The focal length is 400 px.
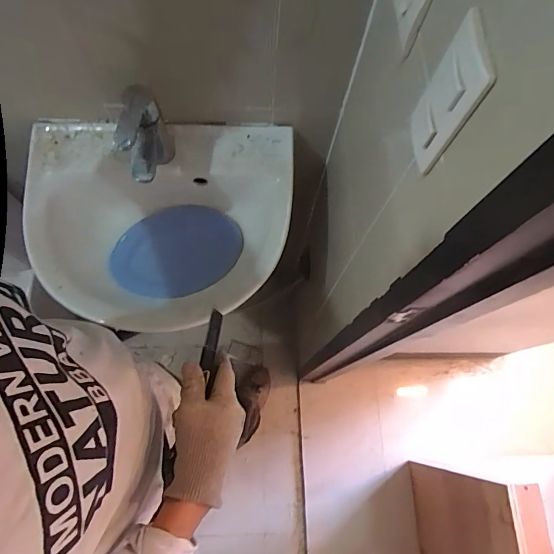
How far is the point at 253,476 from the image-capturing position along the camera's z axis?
4.182 ft

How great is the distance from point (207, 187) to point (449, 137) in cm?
52.9

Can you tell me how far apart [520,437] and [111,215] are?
1.534m

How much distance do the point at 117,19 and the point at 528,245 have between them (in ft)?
2.026

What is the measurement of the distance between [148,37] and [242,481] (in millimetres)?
1210

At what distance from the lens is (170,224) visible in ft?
2.629

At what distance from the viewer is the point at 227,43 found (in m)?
0.622

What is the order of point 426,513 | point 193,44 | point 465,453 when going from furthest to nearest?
point 465,453 → point 426,513 → point 193,44

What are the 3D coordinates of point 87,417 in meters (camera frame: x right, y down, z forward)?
(-0.144, 0.107, 0.303)

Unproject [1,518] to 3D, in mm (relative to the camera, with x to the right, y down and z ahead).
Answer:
(-137, 120, 198)

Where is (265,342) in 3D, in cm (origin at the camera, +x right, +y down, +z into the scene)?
(-4.2, 23.8, 143.6)

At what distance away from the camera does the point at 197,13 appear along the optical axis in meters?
0.574

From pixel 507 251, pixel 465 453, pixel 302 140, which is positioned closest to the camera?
pixel 507 251

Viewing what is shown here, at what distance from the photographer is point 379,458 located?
4.365 feet

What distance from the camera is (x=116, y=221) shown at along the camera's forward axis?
767 millimetres

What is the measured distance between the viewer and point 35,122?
71.8cm

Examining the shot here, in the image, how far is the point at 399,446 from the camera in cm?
136.2

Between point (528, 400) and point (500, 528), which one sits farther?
point (528, 400)

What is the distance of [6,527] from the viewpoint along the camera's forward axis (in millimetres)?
199

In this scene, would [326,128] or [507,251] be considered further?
[326,128]

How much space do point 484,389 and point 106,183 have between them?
1.438 meters

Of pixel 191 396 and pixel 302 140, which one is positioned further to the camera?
pixel 302 140

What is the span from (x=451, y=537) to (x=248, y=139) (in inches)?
44.77
